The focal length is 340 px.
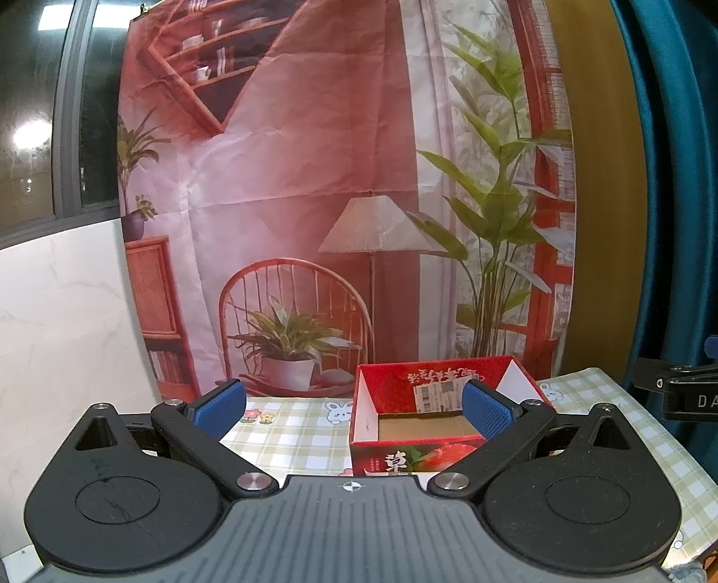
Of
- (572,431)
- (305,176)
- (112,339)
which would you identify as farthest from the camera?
(112,339)

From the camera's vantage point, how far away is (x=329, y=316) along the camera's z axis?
2.451 ft

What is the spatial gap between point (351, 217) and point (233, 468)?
2.138ft

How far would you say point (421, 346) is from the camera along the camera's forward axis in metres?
0.762

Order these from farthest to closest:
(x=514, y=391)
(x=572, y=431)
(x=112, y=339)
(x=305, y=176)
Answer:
(x=112, y=339), (x=305, y=176), (x=514, y=391), (x=572, y=431)

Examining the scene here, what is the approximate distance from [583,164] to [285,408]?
86.6 cm

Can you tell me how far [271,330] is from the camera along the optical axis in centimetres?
77.6

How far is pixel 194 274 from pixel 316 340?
35.6cm

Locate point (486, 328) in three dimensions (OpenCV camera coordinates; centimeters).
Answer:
(30.3, 6.4, 73.7)

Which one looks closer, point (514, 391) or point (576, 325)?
point (514, 391)

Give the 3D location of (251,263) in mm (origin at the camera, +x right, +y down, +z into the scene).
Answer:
(-244, -87, 742)

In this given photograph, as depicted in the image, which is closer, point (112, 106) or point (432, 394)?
point (432, 394)

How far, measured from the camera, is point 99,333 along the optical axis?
82.3cm

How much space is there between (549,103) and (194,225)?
2.900 ft

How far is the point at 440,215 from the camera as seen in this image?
66.2cm

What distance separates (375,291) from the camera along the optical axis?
72.2 cm

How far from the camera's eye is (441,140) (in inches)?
24.09

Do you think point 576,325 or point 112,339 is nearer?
point 576,325

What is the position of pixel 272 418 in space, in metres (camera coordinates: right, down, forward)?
(-0.174, 0.242, 0.643)

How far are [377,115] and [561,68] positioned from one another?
1.539ft

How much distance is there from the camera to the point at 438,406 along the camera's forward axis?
59.4cm

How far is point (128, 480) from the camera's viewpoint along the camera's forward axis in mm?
49

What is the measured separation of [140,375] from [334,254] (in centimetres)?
82.2
